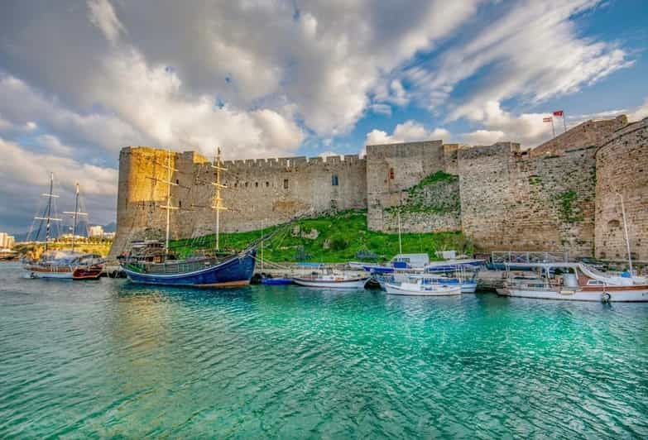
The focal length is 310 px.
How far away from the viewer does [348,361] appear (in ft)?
25.6

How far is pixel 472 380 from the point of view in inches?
265

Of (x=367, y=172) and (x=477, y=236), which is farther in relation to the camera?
(x=367, y=172)

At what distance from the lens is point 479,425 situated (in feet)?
16.6

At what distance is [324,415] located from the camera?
17.6 ft

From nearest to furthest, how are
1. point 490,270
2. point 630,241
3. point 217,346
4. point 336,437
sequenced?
point 336,437, point 217,346, point 630,241, point 490,270

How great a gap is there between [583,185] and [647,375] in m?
20.6

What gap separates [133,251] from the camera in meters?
30.3

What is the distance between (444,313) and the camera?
13602 mm

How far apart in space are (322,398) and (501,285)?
55.8 ft

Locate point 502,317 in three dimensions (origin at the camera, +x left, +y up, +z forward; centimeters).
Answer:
(-738, -401, 1259)

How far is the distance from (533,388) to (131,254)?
33059 mm

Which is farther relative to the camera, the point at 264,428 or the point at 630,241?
the point at 630,241

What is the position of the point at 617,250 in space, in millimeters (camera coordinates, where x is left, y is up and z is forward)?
(-17420, -1791, 18094)

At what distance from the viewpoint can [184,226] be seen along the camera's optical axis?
126 feet

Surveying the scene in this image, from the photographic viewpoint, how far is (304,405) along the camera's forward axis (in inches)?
224

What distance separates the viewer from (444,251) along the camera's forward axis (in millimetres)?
24797

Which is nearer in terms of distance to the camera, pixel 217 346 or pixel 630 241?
pixel 217 346

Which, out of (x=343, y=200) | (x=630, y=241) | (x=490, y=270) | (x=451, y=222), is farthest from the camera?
(x=343, y=200)

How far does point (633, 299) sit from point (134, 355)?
68.4 feet

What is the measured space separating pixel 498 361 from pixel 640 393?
252 cm

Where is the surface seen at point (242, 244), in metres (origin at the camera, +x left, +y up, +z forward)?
(8.71, -2.60, 32.44)

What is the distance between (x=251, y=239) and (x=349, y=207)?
38.6 ft
